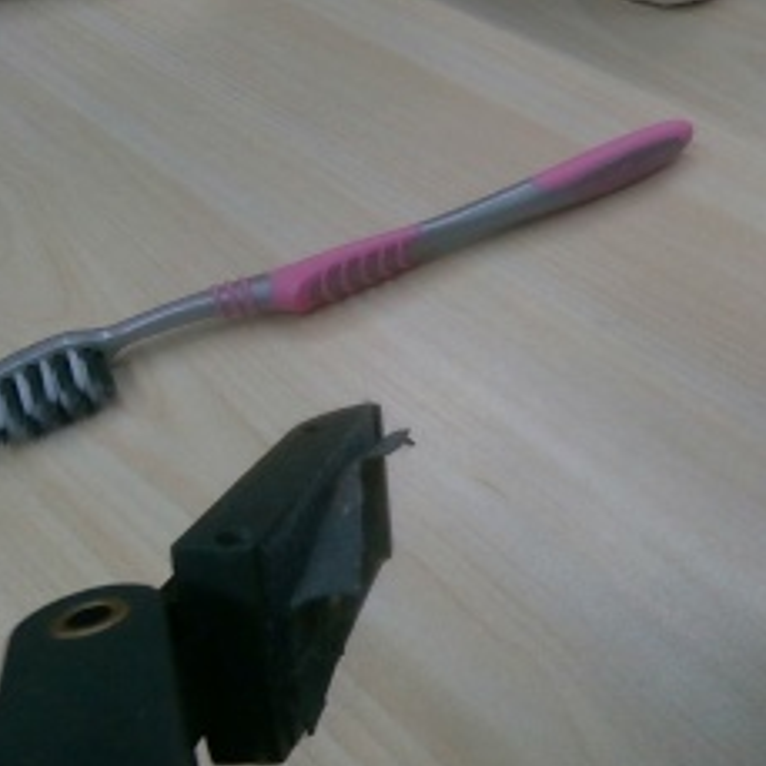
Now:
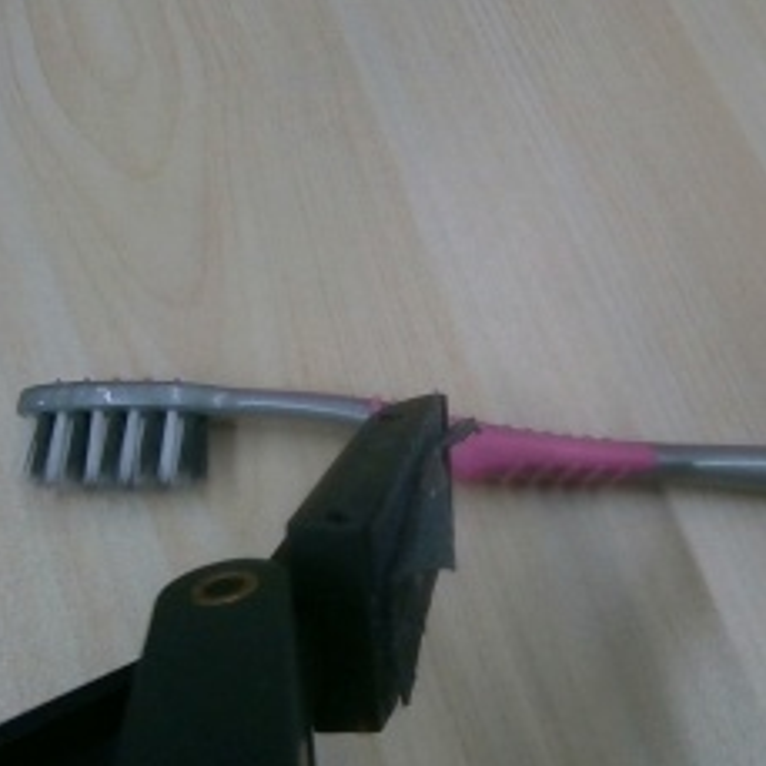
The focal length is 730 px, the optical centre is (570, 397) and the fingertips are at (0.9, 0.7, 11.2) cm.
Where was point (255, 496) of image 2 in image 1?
[160, 395]
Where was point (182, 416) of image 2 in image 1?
[80, 353]
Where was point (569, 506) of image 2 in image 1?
[388, 298]
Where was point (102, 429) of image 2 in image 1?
[25, 383]
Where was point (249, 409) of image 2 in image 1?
[126, 335]
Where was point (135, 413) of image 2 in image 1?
[44, 362]
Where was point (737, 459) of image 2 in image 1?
[469, 209]
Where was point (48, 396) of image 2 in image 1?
out of view
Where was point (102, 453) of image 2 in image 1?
[31, 395]
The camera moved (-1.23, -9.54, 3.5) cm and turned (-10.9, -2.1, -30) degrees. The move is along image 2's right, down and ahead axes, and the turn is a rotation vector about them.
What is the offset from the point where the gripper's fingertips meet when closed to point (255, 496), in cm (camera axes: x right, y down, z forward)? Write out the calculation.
Same point in image 1: (160, 395)
Lens distortion: small
Corrected for the turn = (160, 395) rotated by (10.9, 2.1, 30) degrees = (269, 56)
Disparity in y = 56 - 496 = -440 px
Pixels from centre = 56 - 397 = -341 px
Depth = (focal length × move down - pixels from centre × move ahead) / disparity = (730 × (-9.54) - (-341) × 3.5) / (-440) = (-6964.2 - (-1193.5)) / (-440) = -5770.7 / (-440) = 13.1 cm
Right of the camera = (x - centre x) × depth / focal length = (255 - 570) × 13.1 / 730 = -5.7 cm
Down from the camera = (y - centre y) × depth / focal length = (496 - 397) × 13.1 / 730 = 1.8 cm
From the fingertips = (right, down, depth) - fingertips = (-5.7, 1.8, 13.1) - (0.9, 0.7, 11.2) = (-6.6, 1.1, 1.9) cm
Between the fingers? no
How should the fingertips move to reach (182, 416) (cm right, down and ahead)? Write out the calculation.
Same point in image 1: (80, 353)
Lens distortion: small
Corrected for the turn = (80, 353) rotated by (10.9, 2.1, 30) degrees = (214, -27)
Disparity in y = -27 - 416 = -443 px
Pixels from centre = -27 - 397 = -424 px
Depth = (focal length × move down - pixels from centre × move ahead) / disparity = (730 × (-9.54) - (-424) × 3.5) / (-443) = (-6964.2 - (-1484)) / (-443) = -5480.2 / (-443) = 12.4 cm
Right of the camera = (x - centre x) × depth / focal length = (182 - 570) × 12.4 / 730 = -6.6 cm
Down from the camera = (y - centre y) × depth / focal length = (416 - 397) × 12.4 / 730 = 0.3 cm
From the fingertips = (right, down, depth) - fingertips = (-6.6, 0.3, 12.4) - (0.9, 0.7, 11.2) = (-7.5, -0.4, 1.2) cm
Between the fingers? no
